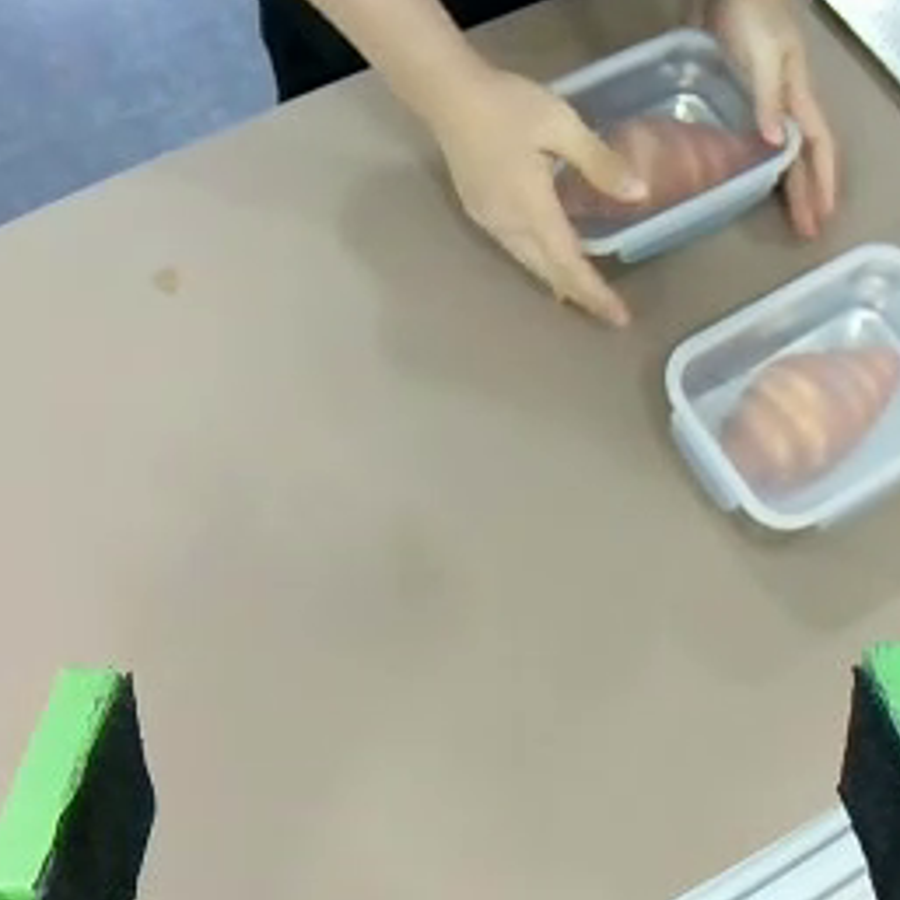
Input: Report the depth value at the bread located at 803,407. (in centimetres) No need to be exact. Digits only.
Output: 74
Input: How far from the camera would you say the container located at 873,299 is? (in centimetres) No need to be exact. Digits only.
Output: 80
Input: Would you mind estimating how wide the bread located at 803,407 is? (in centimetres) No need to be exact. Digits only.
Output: 7
